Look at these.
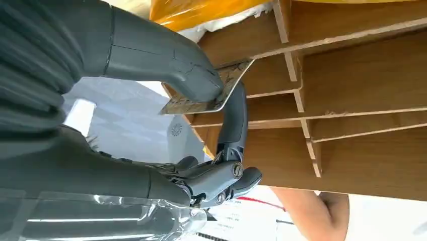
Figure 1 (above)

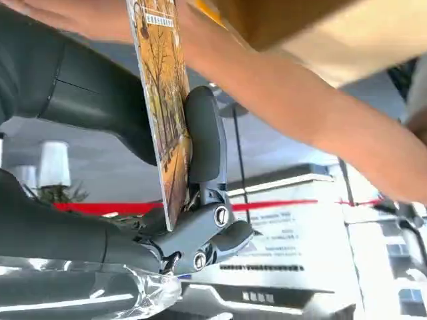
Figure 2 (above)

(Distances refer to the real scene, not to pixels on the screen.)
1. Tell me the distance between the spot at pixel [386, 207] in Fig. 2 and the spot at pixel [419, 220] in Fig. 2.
approx. 1.65 metres
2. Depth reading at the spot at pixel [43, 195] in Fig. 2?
approx. 2.74 metres
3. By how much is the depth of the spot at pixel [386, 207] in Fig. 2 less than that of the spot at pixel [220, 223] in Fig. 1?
2.48 metres
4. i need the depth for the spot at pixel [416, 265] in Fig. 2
approx. 1.71 metres
